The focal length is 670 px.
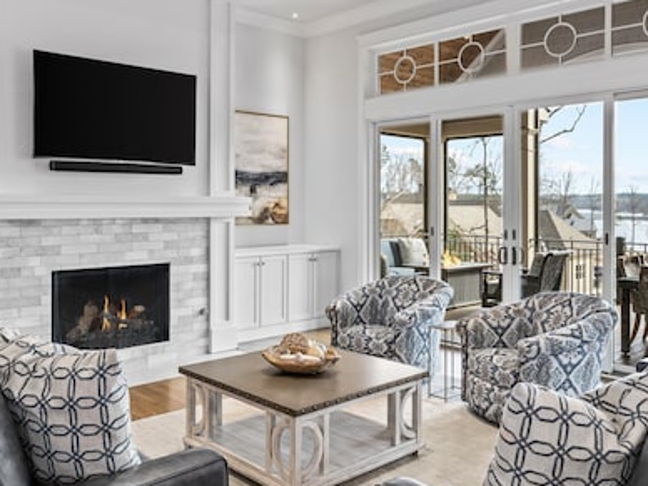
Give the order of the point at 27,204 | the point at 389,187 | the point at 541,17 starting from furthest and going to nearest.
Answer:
1. the point at 389,187
2. the point at 541,17
3. the point at 27,204

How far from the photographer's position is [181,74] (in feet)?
17.6

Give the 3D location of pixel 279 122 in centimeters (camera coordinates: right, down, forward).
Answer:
(-46, -125, 696)

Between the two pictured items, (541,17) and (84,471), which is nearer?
(84,471)

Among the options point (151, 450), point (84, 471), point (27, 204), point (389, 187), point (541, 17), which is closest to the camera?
point (84, 471)

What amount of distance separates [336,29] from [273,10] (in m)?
0.69

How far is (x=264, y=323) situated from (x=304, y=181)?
169cm

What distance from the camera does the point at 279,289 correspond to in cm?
657

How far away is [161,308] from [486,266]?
2791 mm

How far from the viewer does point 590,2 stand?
16.6ft

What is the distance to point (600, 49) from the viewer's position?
5018mm

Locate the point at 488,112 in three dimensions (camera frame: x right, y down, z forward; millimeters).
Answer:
(1409, -1116, 5750)

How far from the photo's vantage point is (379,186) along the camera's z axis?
264 inches

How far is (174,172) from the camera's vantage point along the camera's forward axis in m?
5.38

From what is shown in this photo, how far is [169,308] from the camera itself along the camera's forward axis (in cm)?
538

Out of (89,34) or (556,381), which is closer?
(556,381)

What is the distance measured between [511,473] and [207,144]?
453cm

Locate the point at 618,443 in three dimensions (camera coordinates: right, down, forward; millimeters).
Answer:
(623, 424, 1416)

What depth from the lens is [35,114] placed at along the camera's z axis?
459 centimetres

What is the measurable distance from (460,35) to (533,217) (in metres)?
1.75

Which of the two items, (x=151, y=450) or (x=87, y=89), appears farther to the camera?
(x=87, y=89)

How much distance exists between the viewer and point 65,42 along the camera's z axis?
15.7ft

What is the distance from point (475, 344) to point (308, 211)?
10.8ft
